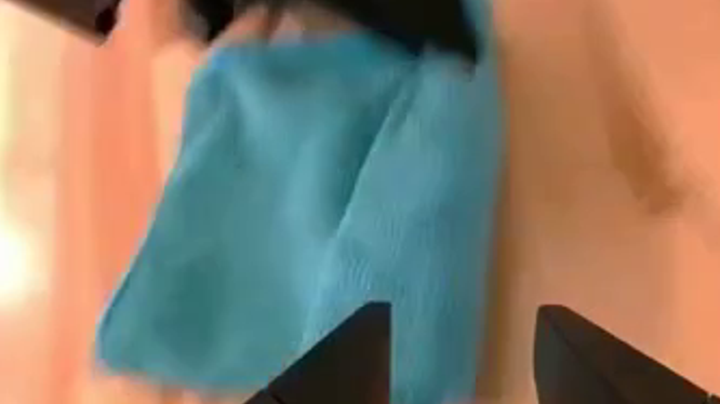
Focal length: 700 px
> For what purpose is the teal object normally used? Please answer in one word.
Wiping
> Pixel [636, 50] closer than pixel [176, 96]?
Yes
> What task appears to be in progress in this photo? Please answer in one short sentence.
A teal cloth appears to be being handled, possibly in order to fold it.
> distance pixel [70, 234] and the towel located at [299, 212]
0.118 m
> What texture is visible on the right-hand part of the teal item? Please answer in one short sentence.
It has a fine, ribbed texture.
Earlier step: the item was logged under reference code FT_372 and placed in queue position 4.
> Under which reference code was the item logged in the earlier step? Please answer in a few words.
Reference code FT_372
